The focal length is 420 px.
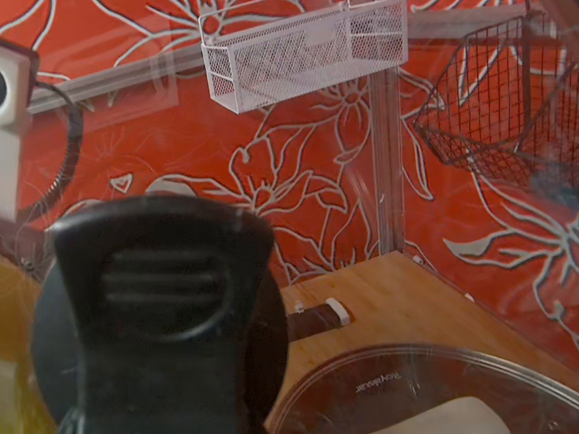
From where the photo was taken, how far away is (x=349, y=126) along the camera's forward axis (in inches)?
32.79

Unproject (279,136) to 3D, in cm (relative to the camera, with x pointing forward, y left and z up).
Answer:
(78.0, 2.3, 13.6)

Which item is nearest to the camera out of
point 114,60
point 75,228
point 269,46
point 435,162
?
point 75,228

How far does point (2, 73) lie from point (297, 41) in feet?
1.531

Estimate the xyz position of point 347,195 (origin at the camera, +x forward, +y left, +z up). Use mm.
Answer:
(883, -100, 41)

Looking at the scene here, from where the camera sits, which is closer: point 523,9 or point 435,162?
point 523,9

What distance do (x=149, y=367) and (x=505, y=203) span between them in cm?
69.4

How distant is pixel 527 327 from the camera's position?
727 mm

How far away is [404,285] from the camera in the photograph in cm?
82.5

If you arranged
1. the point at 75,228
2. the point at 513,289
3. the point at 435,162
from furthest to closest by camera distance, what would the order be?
the point at 435,162 → the point at 513,289 → the point at 75,228

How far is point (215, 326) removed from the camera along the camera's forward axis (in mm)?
80

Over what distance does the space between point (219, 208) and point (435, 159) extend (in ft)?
2.461

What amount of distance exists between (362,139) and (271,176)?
184mm

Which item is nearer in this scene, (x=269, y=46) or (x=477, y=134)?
(x=269, y=46)

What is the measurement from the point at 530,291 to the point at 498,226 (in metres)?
0.088

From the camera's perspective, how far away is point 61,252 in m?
0.068

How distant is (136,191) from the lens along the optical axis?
2.283 ft

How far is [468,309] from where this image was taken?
74.7 cm

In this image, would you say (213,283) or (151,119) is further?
(151,119)

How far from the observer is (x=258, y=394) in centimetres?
9.4

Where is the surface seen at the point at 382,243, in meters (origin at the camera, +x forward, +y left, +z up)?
(0.945, -0.171, -0.046)

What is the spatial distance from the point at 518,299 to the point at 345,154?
32.5cm

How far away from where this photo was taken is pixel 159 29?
626 millimetres
